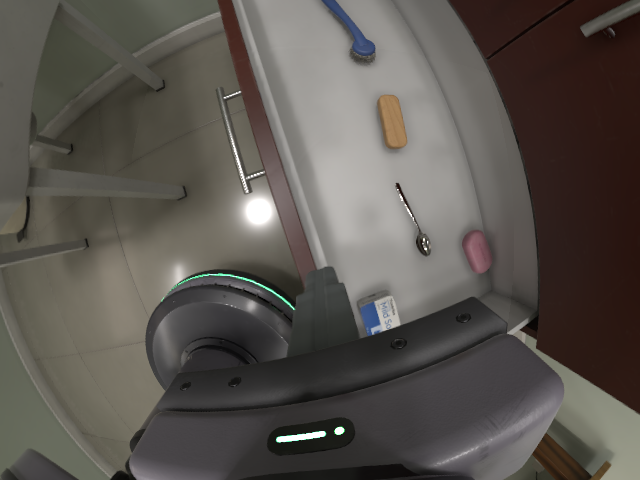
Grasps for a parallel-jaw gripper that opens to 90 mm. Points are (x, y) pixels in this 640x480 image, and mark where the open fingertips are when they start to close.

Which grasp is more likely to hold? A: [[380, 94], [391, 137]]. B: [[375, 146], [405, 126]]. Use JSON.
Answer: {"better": "B", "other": "finger_hits_object"}

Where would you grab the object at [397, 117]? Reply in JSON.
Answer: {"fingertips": [[369, 126], [406, 125]]}

